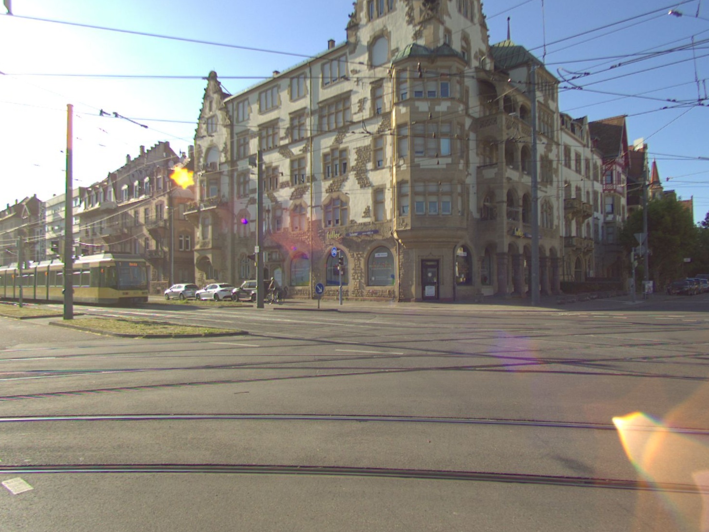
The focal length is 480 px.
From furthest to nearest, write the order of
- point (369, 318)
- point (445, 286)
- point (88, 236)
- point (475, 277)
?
point (88, 236)
point (475, 277)
point (445, 286)
point (369, 318)

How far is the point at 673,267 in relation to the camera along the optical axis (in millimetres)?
58151

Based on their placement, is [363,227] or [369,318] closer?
[369,318]

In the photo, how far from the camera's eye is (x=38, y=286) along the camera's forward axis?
38.2 m

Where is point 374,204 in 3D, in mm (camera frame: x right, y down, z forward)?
(1413, -4130, 33648)

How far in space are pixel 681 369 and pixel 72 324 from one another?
16.3m

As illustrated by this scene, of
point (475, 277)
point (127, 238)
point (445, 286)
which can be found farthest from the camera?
point (127, 238)

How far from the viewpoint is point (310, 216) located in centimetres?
3791

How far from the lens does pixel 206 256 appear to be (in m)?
47.8

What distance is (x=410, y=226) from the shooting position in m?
30.1

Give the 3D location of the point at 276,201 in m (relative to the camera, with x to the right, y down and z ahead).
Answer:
(-6.62, -5.35, 40.86)

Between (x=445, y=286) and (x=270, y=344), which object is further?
(x=445, y=286)

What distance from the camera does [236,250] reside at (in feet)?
147

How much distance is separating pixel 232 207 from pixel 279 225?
667 cm

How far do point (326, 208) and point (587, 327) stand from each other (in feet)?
83.4

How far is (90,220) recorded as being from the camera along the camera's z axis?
70173 millimetres

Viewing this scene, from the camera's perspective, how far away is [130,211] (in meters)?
61.0

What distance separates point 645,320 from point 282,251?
2910cm

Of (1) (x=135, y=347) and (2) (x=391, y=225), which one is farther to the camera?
(2) (x=391, y=225)

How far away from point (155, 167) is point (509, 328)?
51.4m

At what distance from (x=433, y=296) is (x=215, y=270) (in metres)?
24.3

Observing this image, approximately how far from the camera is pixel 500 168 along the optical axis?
33256 mm

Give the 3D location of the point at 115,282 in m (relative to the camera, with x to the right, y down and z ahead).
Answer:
(-14.40, 0.99, 28.70)
